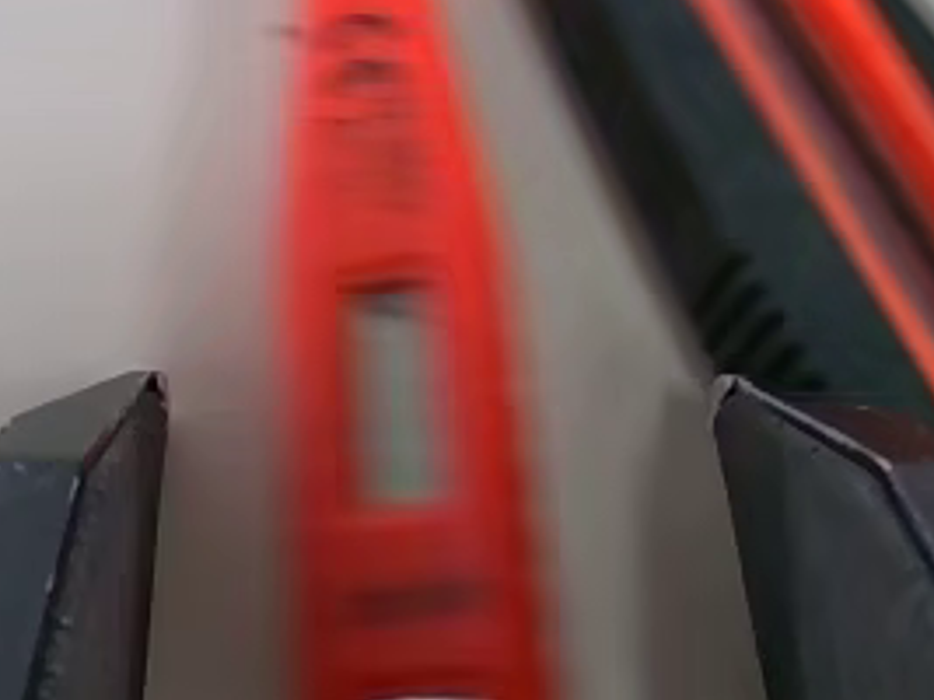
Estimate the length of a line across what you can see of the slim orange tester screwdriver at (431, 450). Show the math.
True size ≈ 1.6 cm
Edges: (284, 467), (521, 440)
Apparent size = √((521 - 284)² + (467 - 440)²) = 239 px
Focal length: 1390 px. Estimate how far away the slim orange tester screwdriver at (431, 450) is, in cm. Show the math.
Distance = focal length × true size / apparent size = 1390 × 1.6 / 239 = 9.3 cm
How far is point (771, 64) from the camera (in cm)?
11.5
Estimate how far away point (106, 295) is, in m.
0.108
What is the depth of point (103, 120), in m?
0.114
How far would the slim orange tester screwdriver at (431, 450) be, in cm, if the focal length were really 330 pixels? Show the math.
Distance = focal length × true size / apparent size = 330 × 1.6 / 239 = 2.2 cm
